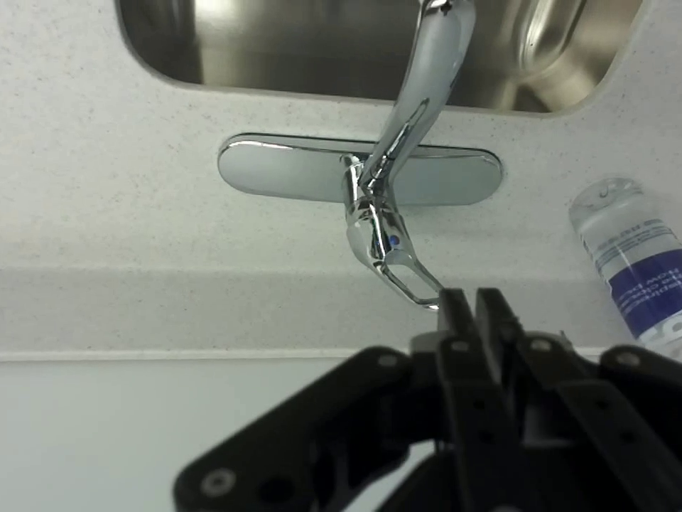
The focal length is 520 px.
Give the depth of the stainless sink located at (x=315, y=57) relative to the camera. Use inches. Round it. 21
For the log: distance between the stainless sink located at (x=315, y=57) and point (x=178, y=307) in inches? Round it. 11
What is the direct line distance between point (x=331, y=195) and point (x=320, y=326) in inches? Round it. 5
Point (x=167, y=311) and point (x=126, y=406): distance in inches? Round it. 4
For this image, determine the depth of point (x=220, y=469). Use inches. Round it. 4
